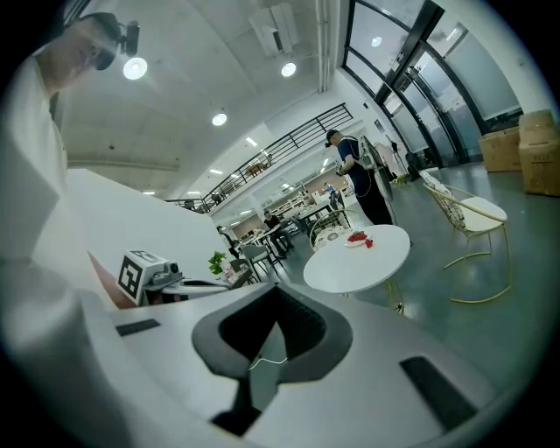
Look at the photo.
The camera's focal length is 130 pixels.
Tell me which of pixel (258, 197) and pixel (398, 171) sits nearer to the lens. Answer: Pixel (398, 171)
Say the depth of pixel (188, 148). A rough figure will do. Write numbers in words. Answer: Four hundred eighteen centimetres
Which is nearest the camera out of pixel (222, 124) and pixel (188, 230)? Answer: Pixel (188, 230)
what depth is pixel (283, 259) at
A rough figure will do. Write numbers in words. Answer: Three hundred nineteen centimetres
Estimate depth: pixel (185, 113). A rough figure will do. Write numbers in words. Answer: Three hundred fourteen centimetres
